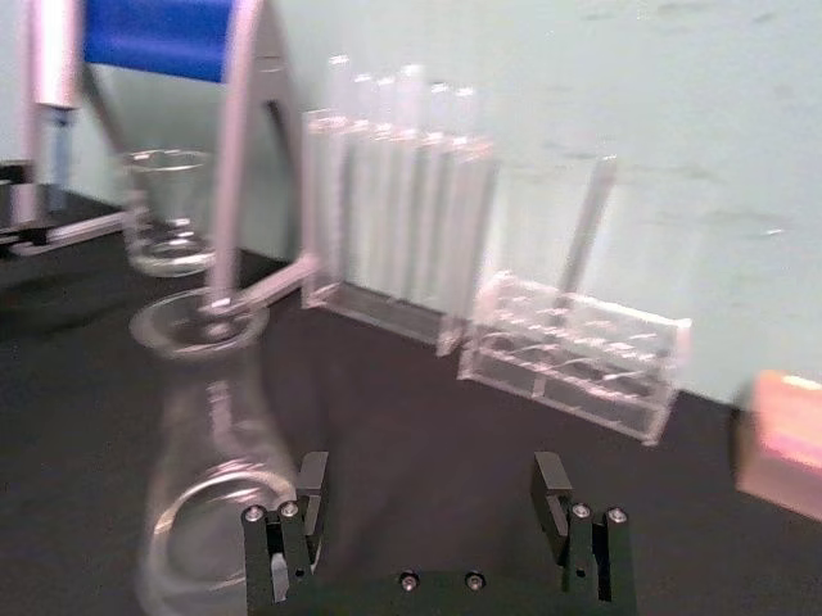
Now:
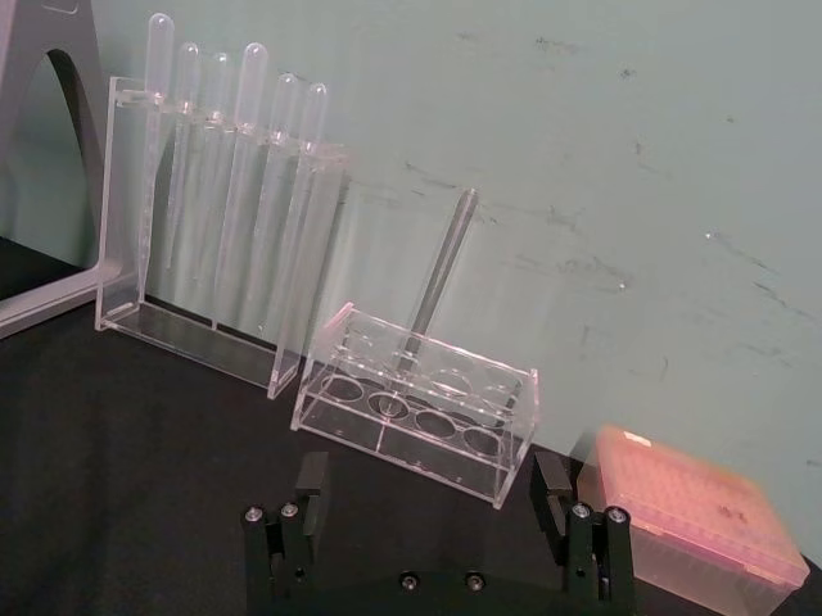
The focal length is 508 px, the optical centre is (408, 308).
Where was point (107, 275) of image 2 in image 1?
[310, 265]
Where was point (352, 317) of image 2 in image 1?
[504, 284]
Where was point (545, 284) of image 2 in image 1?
[690, 237]
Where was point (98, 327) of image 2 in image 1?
[304, 306]
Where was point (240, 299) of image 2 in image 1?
[412, 275]
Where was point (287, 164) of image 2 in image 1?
[443, 159]
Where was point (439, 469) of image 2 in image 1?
[593, 410]
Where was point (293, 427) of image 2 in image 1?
[459, 378]
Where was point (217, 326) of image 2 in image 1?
[396, 299]
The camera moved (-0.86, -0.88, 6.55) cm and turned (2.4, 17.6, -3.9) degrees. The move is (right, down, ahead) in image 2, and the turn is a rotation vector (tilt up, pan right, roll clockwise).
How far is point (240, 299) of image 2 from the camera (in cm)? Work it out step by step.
Match in image 1: (412, 275)
Lens distortion: small
With the camera's turn undone = (412, 275) rotated by (-2.4, -17.6, 3.9) degrees = (253, 290)
Parallax in x = 253 - 240 = 13 px
Pixels from centre = 253 - 408 = -155 px
Depth = (focal length * move right - pixels from centre * move ahead) / parallax = (508 * (-0.86) - (-155) * 6.55) / 13 = (-436.88 - (-1015.25)) / 13 = 578.37 / 13 = 44.5 cm
